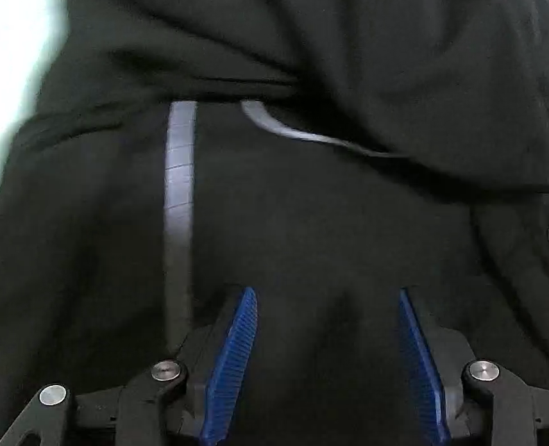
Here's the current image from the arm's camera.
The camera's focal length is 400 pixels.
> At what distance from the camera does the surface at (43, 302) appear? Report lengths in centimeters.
12.1 cm.
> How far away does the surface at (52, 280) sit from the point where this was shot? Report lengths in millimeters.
124 mm.
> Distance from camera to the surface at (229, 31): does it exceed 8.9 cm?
Yes.
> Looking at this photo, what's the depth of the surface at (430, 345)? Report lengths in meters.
0.087 m.
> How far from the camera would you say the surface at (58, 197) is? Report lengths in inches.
5.2 in.
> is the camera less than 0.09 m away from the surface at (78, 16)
No.
